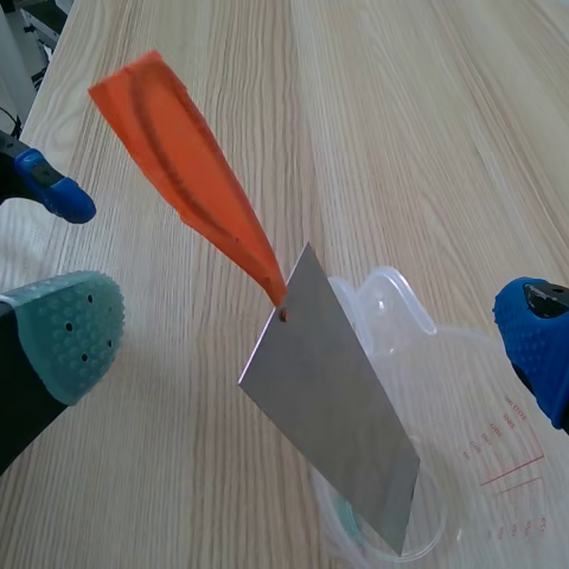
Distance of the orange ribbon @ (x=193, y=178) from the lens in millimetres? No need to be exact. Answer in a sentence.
The orange ribbon @ (x=193, y=178) appears at a camera distance of 92mm.
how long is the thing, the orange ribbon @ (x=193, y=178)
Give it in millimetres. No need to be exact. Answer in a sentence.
The longest side of the orange ribbon @ (x=193, y=178) is approximately 60mm.
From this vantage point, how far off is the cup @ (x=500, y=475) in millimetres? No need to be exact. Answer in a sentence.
The image puts the cup @ (x=500, y=475) at a depth of 196mm.
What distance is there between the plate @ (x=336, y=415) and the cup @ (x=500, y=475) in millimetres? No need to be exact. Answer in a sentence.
Between the plate @ (x=336, y=415) and the cup @ (x=500, y=475), the distance is 94mm.
